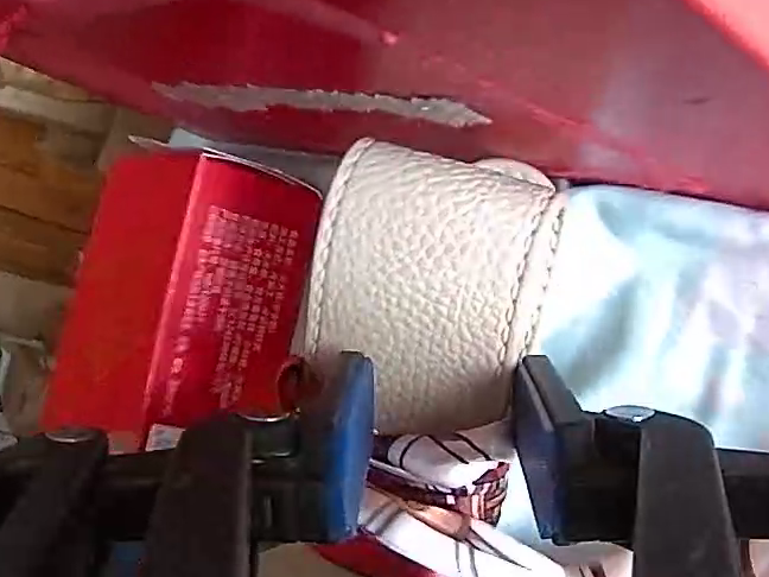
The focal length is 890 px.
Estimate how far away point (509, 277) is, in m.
0.136
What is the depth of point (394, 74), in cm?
14.0
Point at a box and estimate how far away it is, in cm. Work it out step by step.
Position in the image: (189, 289)
Endpoints: (154, 426), (221, 156)
Apparent size = √((221 − 154)² + (426 − 156)²) = 278 px
True size ≈ 8.1 cm
Depth = focal length × true size ÷ apparent size = 890 × 8.1 ÷ 278 = 25.9 cm
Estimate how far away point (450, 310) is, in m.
0.136
